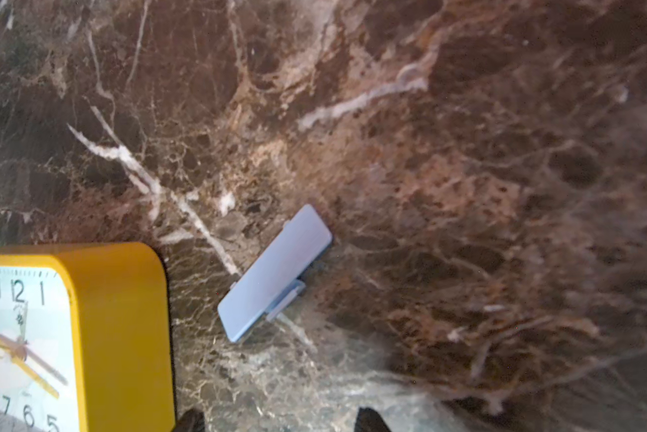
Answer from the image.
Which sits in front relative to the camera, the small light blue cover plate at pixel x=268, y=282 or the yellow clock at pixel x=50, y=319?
the small light blue cover plate
